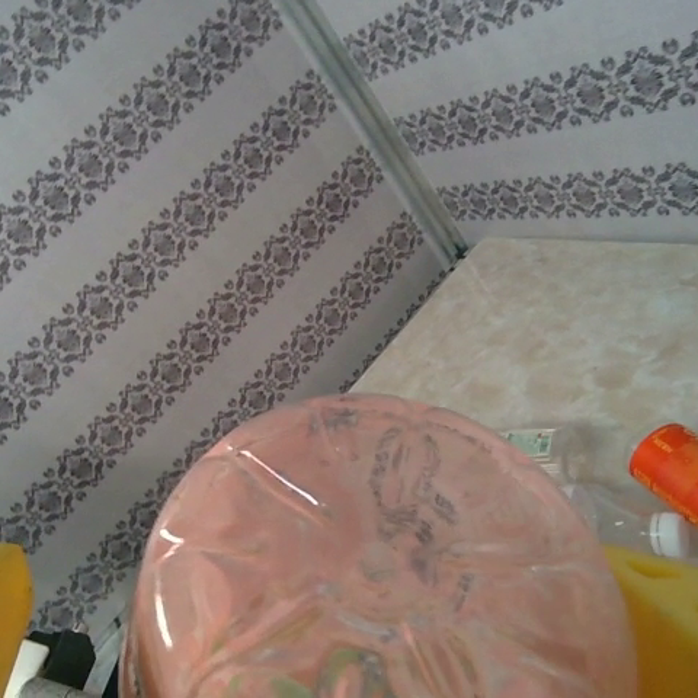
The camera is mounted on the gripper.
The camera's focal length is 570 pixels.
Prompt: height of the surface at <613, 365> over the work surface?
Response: 0mm.

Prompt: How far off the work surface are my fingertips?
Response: 425mm.

